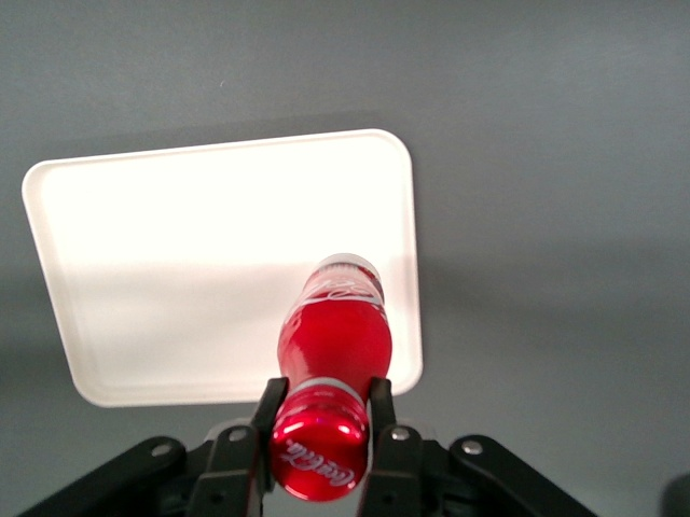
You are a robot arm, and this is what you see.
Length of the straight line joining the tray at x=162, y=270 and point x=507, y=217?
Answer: Straight-line distance, the tray at x=162, y=270 to point x=507, y=217: 348 mm.
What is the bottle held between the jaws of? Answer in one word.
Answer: Gripper
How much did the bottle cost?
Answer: The photo doesn't show what it cost.
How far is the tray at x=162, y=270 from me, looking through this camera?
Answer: Looking through the camera, the tray at x=162, y=270 is about 422 mm away.
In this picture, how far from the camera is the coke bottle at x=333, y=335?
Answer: The estimated depth of the coke bottle at x=333, y=335 from the camera is 159 mm.
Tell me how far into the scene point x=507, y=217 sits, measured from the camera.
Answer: The scene depth at point x=507, y=217 is 401 mm.
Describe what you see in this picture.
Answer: A black gripper holds a red Coca-Cola bottle by its capped end, over a pale rectangular tray on a plain grey surface.
